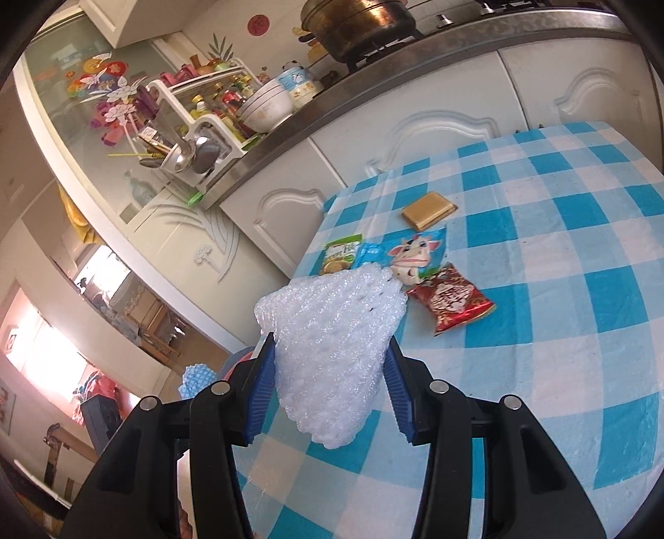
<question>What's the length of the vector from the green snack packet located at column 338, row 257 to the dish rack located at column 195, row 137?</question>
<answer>54 cm</answer>
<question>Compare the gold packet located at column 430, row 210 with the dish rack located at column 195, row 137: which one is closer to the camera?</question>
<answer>the gold packet</answer>
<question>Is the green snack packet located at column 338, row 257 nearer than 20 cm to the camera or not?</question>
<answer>no</answer>
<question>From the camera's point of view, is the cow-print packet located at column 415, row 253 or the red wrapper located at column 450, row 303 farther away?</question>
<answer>the cow-print packet</answer>
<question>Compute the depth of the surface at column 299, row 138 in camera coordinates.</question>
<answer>48 cm</answer>
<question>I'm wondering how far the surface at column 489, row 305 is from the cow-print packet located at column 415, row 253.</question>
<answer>10 cm</answer>
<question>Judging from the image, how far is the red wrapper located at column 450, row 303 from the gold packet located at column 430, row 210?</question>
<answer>16 cm</answer>
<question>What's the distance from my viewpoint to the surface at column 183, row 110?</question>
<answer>47 cm</answer>
